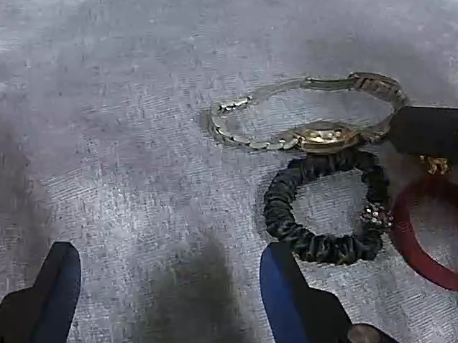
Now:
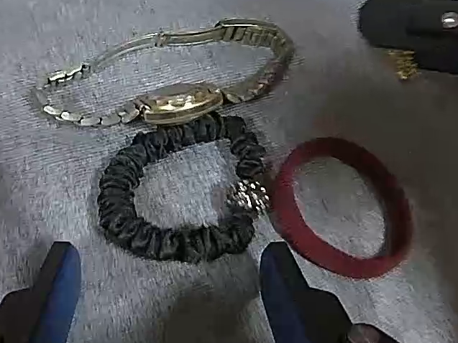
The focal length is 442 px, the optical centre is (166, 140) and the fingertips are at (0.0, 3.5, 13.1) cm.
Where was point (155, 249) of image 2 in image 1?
[313, 250]
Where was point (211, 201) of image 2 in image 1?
[347, 218]
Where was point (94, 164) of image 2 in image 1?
[256, 181]
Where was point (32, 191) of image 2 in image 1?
[206, 198]
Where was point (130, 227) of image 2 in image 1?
[294, 232]
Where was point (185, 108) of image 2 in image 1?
[331, 142]
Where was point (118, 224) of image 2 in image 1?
[285, 229]
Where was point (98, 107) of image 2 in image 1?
[256, 134]
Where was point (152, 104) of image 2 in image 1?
[306, 136]
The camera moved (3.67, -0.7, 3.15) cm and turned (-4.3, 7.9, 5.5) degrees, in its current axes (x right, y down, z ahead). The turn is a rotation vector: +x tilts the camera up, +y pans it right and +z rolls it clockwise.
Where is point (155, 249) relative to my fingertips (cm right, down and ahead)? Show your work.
Same point in image 1: (313, 250)
Lens distortion: too large to triangulate
Depth by eye ≈ 12.7 cm
Right of the camera = (x - centre x) · depth / focal length = (155 - 166) · 12.7 / 442 = -0.3 cm
Down from the camera = (y - centre y) · depth / focal length = (249 - 140) · 12.7 / 442 = 3.1 cm
Offset = (right, down, depth) - fingertips = (-0.3, 3.1, 12.7) - (0.0, 3.5, 13.1) = (-0.3, -0.4, -0.4) cm
Between the fingers? yes
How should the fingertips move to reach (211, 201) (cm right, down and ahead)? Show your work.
Same point in image 1: (347, 218)
Lens distortion: too large to triangulate
Depth by eye ≈ 14.2 cm
Right of the camera = (x - centre x) · depth / focal length = (211 - 166) · 14.2 / 442 = 1.4 cm
Down from the camera = (y - centre y) · depth / focal length = (201 - 140) · 14.2 / 442 = 2.0 cm
Offset = (right, down, depth) - fingertips = (1.4, 2.0, 14.2) - (0.0, 3.5, 13.1) = (1.4, -1.5, 1.1) cm
Between the fingers? maybe
